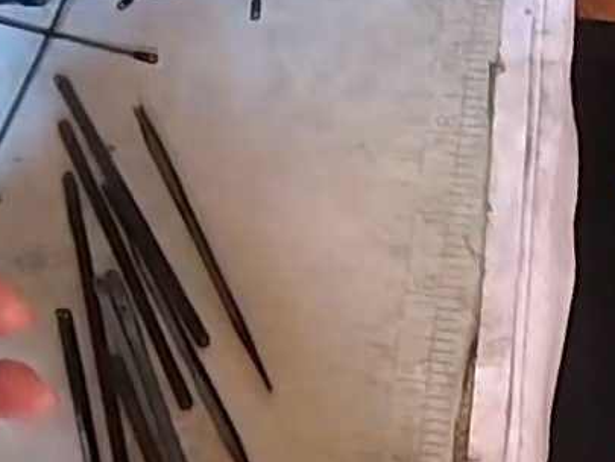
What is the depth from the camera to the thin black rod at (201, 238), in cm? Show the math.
Opposite edges: (137, 106), (272, 391)
True size across the view ≈ 9.4 cm
Size in the image = √((272 − 137)² + (391 − 106)²) = 315 px
Focal length ≈ 920 px
Distance from the camera = focal length × true size ÷ size in the image = 920 × 9.4 ÷ 315 = 27.5 cm
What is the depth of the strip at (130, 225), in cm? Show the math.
Opposite edges: (55, 76), (201, 347)
True size across the view ≈ 9.3 cm
Size in the image = √((201 − 55)² + (347 − 76)²) = 308 px
Distance from the camera = focal length × true size ÷ size in the image = 920 × 9.3 ÷ 308 = 27.8 cm
